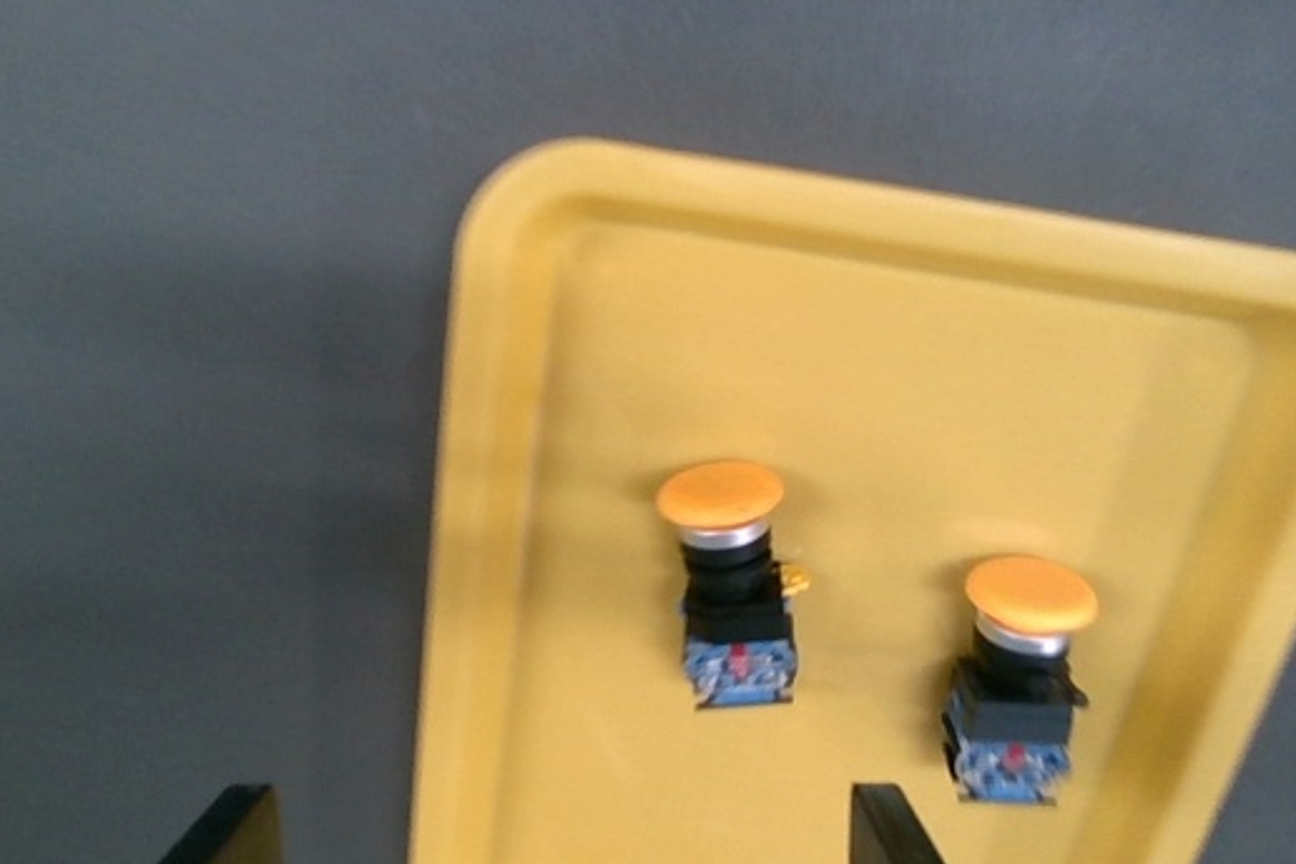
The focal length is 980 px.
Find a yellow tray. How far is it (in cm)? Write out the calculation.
Position in the image: (458, 624)
Endpoints: (429, 568), (1262, 703)
Size in the image = √((1262 - 429)² + (703 - 568)²) = 844 px
Real size ≈ 26.9 cm
Depth = focal length · real size / size in the image = 980 · 26.9 / 844 = 31.2 cm
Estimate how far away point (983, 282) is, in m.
0.29
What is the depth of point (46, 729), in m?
0.39
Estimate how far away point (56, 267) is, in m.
0.32
